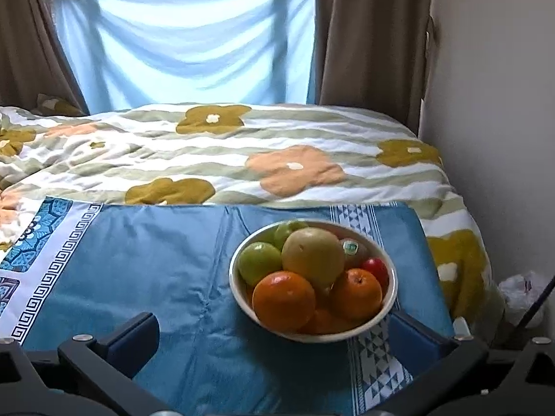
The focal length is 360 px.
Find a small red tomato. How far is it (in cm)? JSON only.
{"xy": [374, 266], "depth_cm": 43.2}
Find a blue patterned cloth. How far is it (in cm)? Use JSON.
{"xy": [159, 259], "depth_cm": 49.2}
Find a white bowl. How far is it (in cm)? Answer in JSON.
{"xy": [237, 283], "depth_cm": 41.8}
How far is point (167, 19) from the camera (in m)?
1.475
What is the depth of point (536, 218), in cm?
79.3
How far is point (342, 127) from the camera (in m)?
1.288
